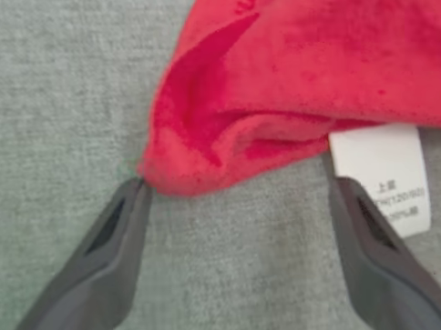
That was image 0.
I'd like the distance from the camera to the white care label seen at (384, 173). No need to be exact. 12 cm
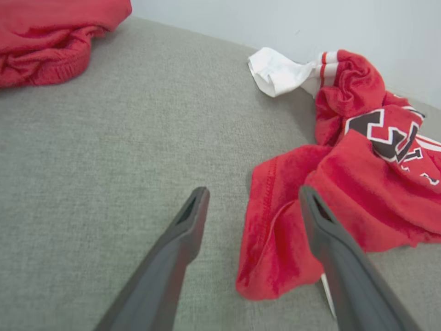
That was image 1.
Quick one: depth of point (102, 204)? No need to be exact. 13 cm
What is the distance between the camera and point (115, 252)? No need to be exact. 13 cm
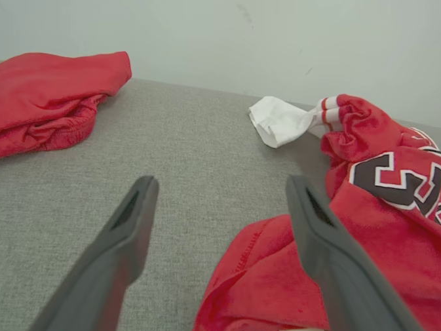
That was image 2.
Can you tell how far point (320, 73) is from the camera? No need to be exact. 65 cm
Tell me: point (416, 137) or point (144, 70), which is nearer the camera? Point (416, 137)
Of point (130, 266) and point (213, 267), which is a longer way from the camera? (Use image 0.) Point (213, 267)
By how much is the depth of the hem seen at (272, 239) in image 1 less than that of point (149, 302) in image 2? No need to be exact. 5 cm
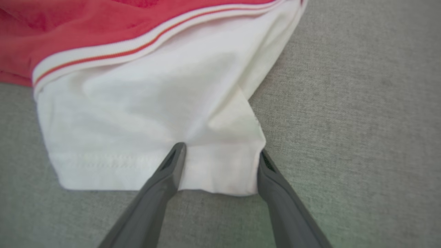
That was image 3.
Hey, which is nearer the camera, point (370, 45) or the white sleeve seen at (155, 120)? The white sleeve seen at (155, 120)
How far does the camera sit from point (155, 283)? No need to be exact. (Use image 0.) 10 cm
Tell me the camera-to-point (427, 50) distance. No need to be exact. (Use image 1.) 56 cm
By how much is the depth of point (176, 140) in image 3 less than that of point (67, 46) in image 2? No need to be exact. 46 cm
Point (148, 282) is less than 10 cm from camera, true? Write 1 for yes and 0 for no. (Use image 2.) 0
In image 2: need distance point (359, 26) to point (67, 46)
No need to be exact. 54 cm
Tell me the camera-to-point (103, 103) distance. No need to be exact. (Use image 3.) 8 cm
